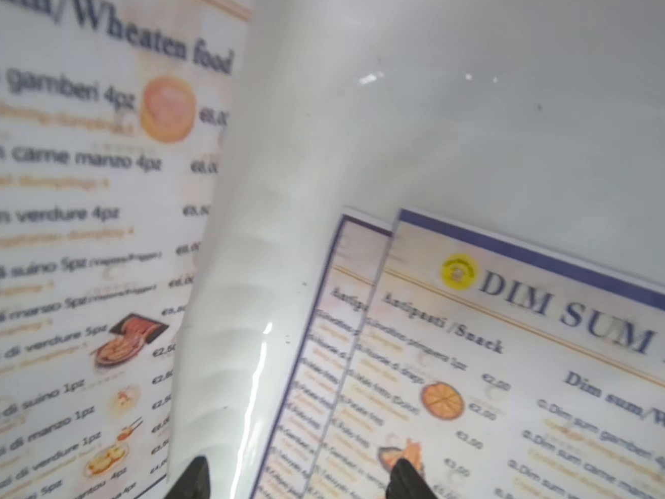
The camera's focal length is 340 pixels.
the DIM SUM INN menu at (27, 459) sideways distance from gripper (centimeters; use signs: + is left) ... 11.6
fingertips to the DIM SUM INN menu at (27, 459) along approach axis (centimeters) ... 2.9
